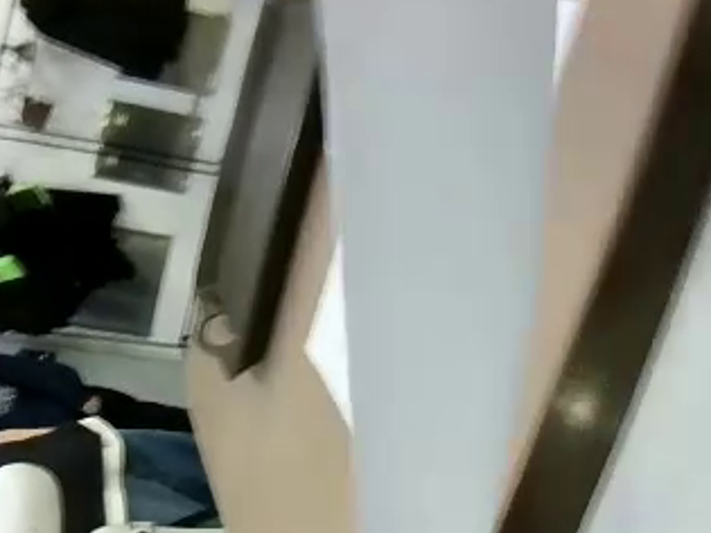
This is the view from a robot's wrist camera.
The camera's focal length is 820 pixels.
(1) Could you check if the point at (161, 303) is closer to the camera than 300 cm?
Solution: No.
